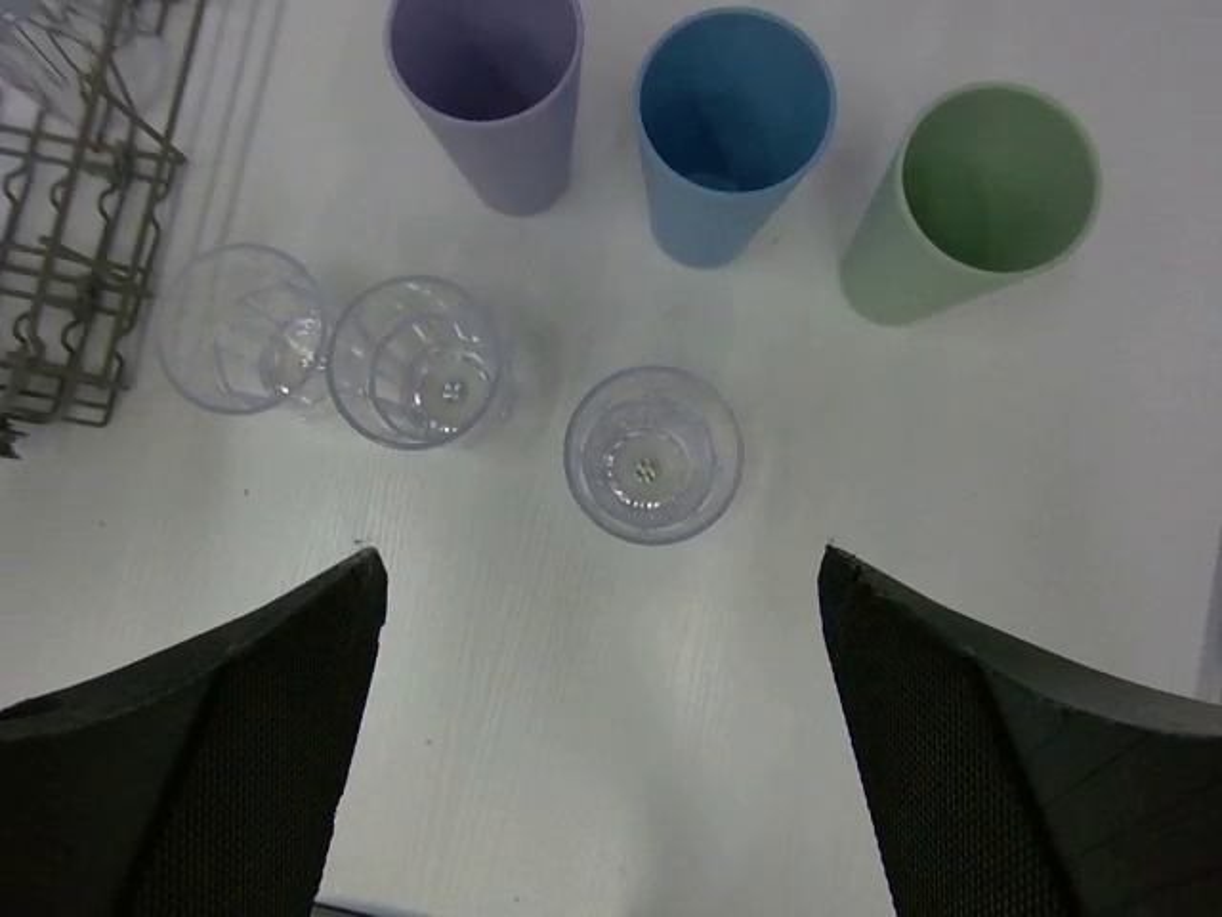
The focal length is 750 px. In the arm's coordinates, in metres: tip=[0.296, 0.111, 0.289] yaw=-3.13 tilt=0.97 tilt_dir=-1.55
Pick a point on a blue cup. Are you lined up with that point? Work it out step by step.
Blue cup: pixel (736, 90)
Going straight down, the gripper lands at: (609, 546)
Offset right in the image: about 0.064 m
Offset up in the image: about 0.221 m
Image right, in the arm's axes = (cos(yaw), sin(yaw)) = (cos(-3.13), sin(-3.13)) = (-1.000, -0.012)
Image up, in the arm's axes = (-sin(yaw), cos(yaw)) = (0.012, -1.000)
Move = offset right * image right + offset up * image up = 0.064 * (-1.000, -0.012) + 0.221 * (0.012, -1.000) = (-0.061, -0.222) m
Target = tip + move = (0.296, 0.111) + (-0.061, -0.222) = (0.235, -0.111) m
Distance to move = sqrt((-0.061)^2 + (-0.222)^2) = 0.230 m
Lined up (within 0.02 m)? 0.230 >= 0.02, so no
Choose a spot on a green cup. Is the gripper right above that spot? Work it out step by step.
Green cup: pixel (986, 199)
Going straight down, the gripper lands at: (609, 546)
Offset right in the image: about 0.189 m
Offset up in the image: about 0.172 m
Image right, in the arm's axes = (cos(yaw), sin(yaw)) = (cos(-3.13), sin(-3.13)) = (-1.000, -0.012)
Image up, in the arm's axes = (-sin(yaw), cos(yaw)) = (0.012, -1.000)
Move = offset right * image right + offset up * image up = 0.189 * (-1.000, -0.012) + 0.172 * (0.012, -1.000) = (-0.187, -0.174) m
Target = tip + move = (0.296, 0.111) + (-0.187, -0.174) = (0.109, -0.063) m
Distance to move = sqrt((-0.187)^2 + (-0.174)^2) = 0.255 m
Lined up (within 0.02 m)? 0.255 >= 0.02, so no
